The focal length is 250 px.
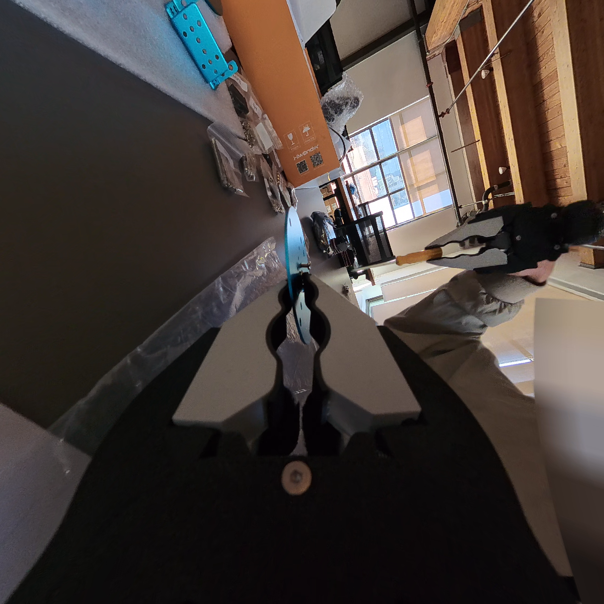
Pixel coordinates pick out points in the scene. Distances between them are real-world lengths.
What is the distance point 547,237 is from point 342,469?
434mm

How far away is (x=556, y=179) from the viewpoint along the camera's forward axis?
11.683 ft

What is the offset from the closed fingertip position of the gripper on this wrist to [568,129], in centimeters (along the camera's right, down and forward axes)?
(294.4, -189.3, 264.9)

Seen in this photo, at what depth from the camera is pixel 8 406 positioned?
69mm

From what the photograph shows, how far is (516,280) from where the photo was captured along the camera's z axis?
1.323 feet

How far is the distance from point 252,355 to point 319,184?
59.2 cm

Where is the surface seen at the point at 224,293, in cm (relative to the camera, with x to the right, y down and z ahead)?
(-5.3, -0.6, 17.3)

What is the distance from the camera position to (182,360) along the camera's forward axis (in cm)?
8.1

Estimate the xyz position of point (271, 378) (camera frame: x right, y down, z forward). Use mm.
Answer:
(-9, 23, 75)

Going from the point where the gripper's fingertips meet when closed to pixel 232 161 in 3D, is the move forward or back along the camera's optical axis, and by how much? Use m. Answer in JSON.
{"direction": "forward", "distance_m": 0.084}

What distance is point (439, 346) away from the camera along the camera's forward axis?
1.469 feet

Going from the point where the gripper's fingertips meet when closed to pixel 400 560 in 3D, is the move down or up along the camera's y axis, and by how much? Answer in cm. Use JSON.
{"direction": "down", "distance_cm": 5.5}

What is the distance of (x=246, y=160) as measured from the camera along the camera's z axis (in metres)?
0.26

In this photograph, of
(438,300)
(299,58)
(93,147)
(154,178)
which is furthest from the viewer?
(438,300)

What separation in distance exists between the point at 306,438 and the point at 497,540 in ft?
0.61

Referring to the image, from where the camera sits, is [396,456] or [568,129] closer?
[396,456]

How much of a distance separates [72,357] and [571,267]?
188.73 inches

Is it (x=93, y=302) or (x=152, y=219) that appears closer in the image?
(x=93, y=302)

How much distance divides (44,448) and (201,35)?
0.29m

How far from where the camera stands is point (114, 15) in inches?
5.65

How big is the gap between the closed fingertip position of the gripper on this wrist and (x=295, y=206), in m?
0.29

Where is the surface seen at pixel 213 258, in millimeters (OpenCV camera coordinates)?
(-60, -30, 173)

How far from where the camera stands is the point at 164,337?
11.9 cm

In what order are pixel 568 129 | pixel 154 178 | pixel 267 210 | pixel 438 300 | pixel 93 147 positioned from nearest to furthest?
1. pixel 93 147
2. pixel 154 178
3. pixel 267 210
4. pixel 438 300
5. pixel 568 129

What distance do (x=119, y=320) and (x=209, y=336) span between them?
0.140 ft

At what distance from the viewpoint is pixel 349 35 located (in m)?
4.97

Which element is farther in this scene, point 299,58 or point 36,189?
point 299,58
